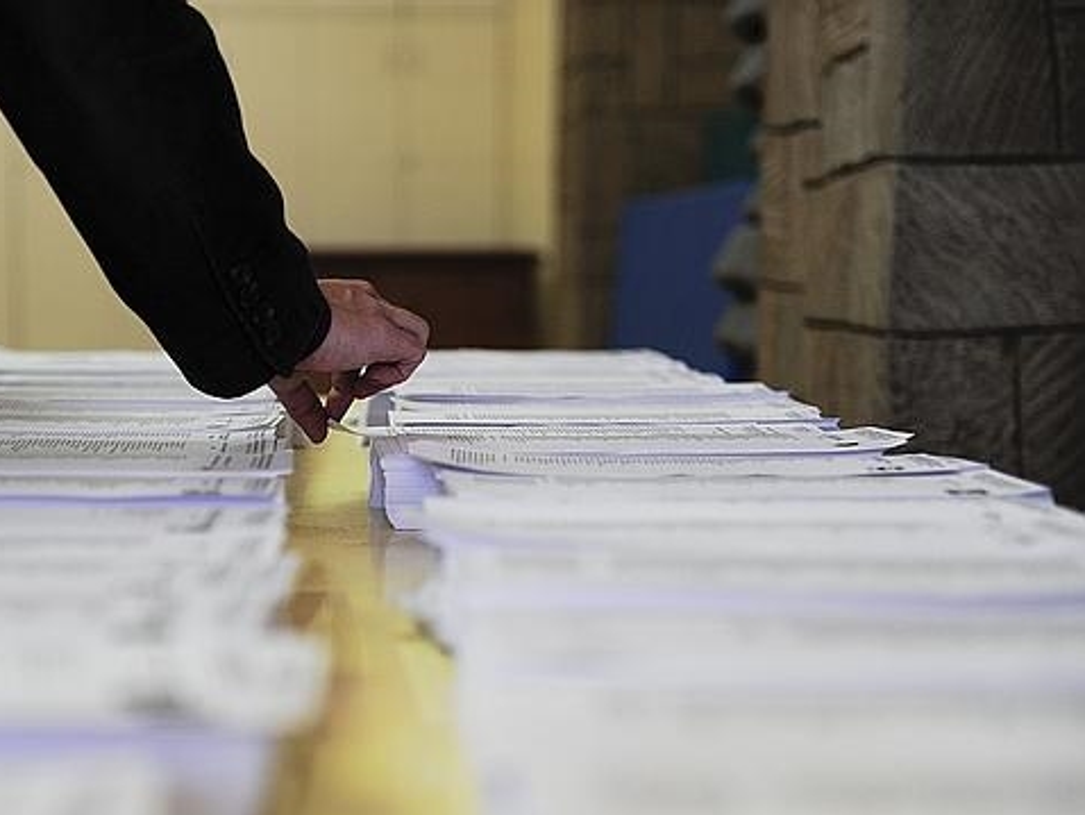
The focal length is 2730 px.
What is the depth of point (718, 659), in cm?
104.3
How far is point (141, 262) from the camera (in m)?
1.337
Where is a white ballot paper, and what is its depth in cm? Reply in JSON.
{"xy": [745, 489], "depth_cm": 130.9}
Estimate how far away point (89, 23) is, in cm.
128.2
